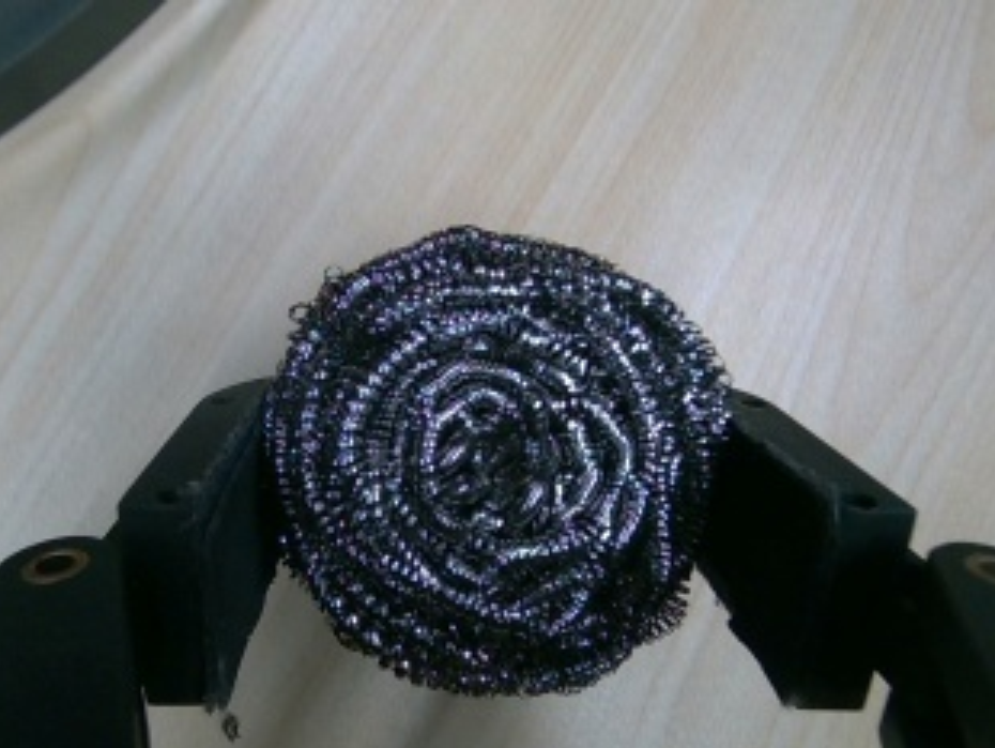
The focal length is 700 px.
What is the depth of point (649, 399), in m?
0.08
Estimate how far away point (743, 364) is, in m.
0.14
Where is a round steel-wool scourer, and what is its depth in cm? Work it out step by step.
Position in the image: (499, 418)
Edges: (432, 686), (536, 242)
Size in the image = sqrt((536 - 432)^2 + (686 - 242)^2) = 456 px
True size ≈ 5.3 cm
Distance = focal length * true size / size in the image = 700 * 5.3 / 456 = 8.1 cm
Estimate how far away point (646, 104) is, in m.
0.15
